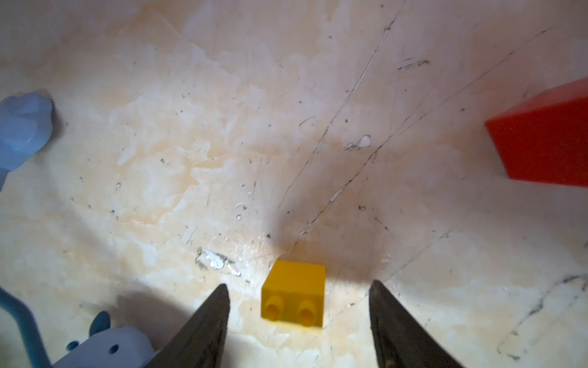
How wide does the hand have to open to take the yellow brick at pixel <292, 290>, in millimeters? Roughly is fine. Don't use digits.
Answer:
thirty-one millimetres
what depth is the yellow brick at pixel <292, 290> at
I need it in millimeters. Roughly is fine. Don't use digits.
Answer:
one hundred one millimetres
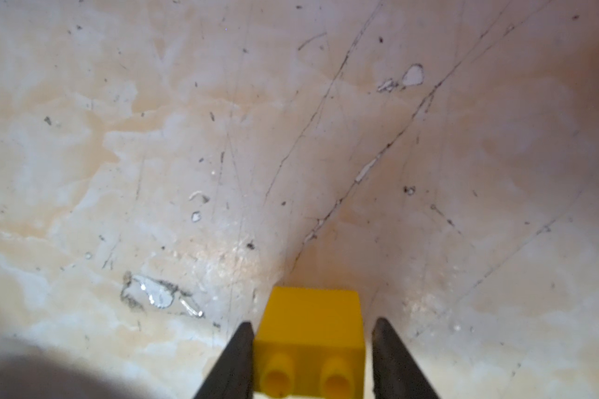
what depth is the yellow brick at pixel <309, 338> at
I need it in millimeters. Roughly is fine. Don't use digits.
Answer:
eighty-eight millimetres
